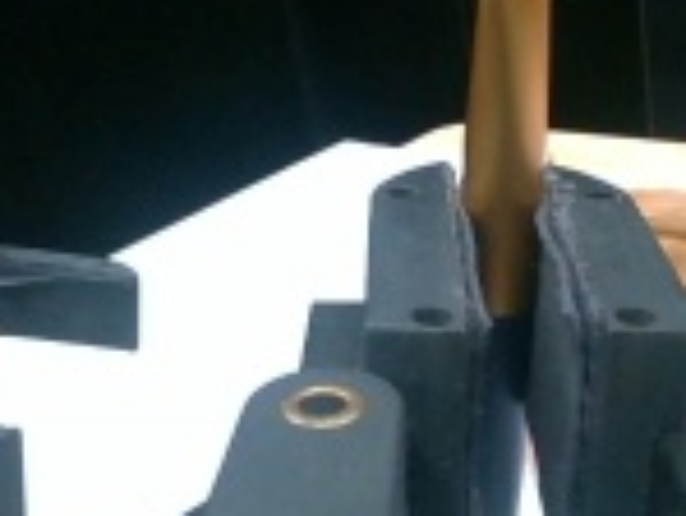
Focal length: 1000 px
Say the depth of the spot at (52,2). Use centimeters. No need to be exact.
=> Around 125 centimeters.
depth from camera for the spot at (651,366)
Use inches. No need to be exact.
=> It's roughly 3 inches from the lens.
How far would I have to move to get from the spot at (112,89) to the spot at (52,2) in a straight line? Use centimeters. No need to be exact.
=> I'd say 13 centimeters.
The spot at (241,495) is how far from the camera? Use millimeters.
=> It's 62 millimeters away.
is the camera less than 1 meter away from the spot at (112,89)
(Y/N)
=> N
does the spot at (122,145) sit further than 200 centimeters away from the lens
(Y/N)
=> N
